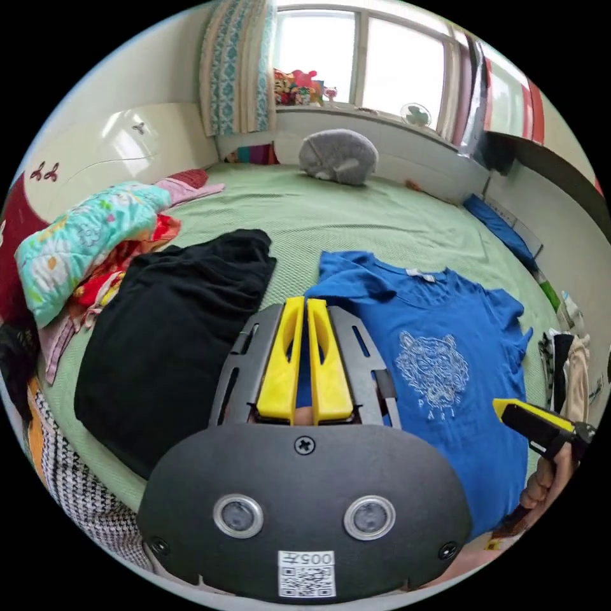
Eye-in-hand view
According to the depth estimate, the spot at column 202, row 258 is 224 millimeters from the camera.
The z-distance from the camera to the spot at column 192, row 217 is 451 millimeters.
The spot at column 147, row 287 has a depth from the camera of 195 millimeters.
